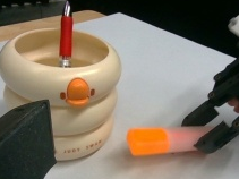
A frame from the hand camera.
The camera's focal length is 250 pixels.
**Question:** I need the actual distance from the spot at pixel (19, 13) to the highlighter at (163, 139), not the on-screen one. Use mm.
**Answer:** 2311 millimetres

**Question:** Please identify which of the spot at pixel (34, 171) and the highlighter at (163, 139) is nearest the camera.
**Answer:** the spot at pixel (34, 171)

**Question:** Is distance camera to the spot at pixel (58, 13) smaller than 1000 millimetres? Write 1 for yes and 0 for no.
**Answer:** 0

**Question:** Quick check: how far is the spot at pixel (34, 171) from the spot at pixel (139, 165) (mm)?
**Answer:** 179 millimetres

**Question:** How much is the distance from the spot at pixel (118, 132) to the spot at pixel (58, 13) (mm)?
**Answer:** 2308 millimetres

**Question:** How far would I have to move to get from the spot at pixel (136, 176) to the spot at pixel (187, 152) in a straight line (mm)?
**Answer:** 70 millimetres

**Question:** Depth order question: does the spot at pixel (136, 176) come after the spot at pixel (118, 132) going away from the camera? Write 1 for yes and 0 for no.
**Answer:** 0

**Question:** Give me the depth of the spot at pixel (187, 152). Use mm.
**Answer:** 269 millimetres

